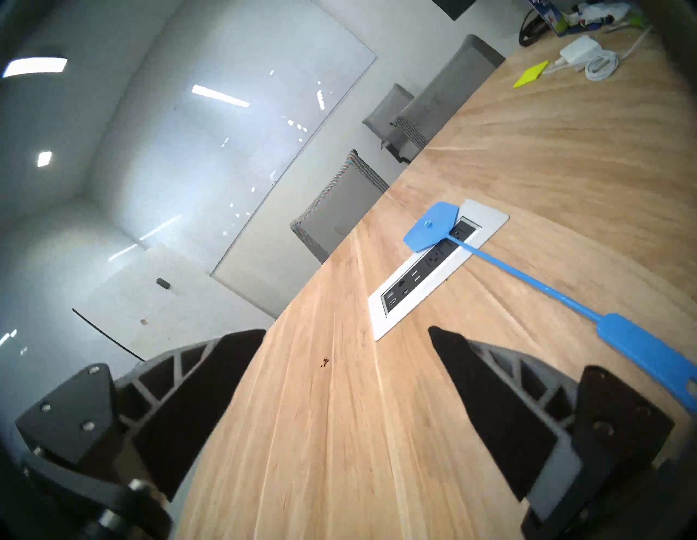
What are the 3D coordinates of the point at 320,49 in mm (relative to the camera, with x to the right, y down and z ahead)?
(-217, -1882, 2109)

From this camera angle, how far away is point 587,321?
6.64 inches

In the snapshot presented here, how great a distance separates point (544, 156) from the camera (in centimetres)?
32.2

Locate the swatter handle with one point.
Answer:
(649, 350)

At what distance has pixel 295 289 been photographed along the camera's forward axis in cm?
306.9

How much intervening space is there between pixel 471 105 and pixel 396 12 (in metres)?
2.100

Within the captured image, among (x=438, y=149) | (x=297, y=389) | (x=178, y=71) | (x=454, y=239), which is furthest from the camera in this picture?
(x=178, y=71)

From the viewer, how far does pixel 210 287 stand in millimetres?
2711

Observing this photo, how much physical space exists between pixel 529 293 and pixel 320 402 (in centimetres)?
33.0

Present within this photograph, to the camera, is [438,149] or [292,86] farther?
[292,86]

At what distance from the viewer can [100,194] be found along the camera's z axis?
2579 mm

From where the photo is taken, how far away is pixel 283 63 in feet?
7.076

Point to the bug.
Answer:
(325, 361)

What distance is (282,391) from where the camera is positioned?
548 mm

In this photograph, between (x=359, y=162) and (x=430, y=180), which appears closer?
(x=430, y=180)

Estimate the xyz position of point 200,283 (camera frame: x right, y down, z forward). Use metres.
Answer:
(-1.496, 0.206, 2.651)

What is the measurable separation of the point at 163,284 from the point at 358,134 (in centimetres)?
228.8

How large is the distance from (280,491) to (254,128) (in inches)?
106.48

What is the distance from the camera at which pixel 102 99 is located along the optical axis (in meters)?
1.947
